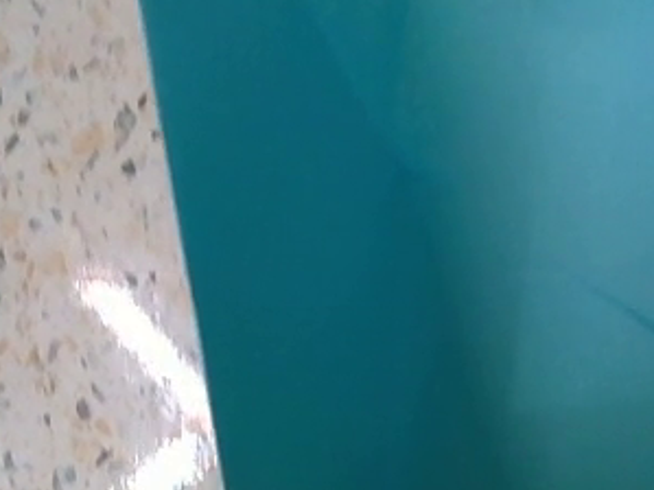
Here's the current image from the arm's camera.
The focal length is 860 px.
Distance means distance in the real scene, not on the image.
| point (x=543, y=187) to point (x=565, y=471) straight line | 3 cm |
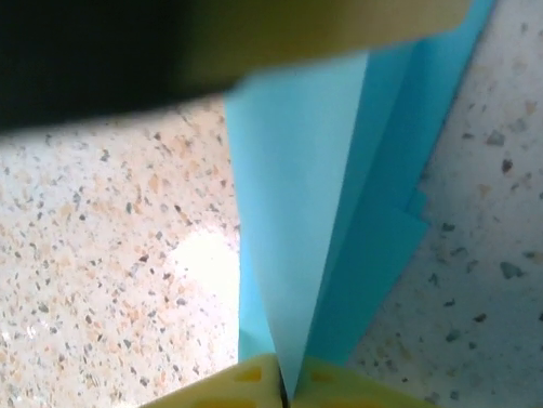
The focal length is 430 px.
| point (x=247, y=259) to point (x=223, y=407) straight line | 4 cm |
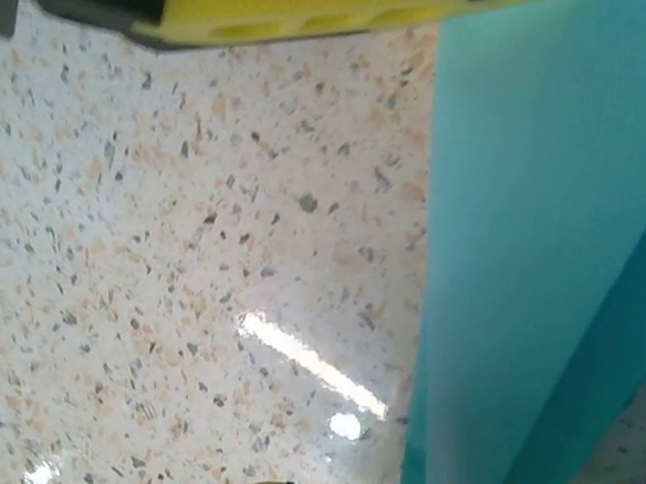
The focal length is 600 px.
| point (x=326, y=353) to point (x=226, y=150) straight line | 4 cm |
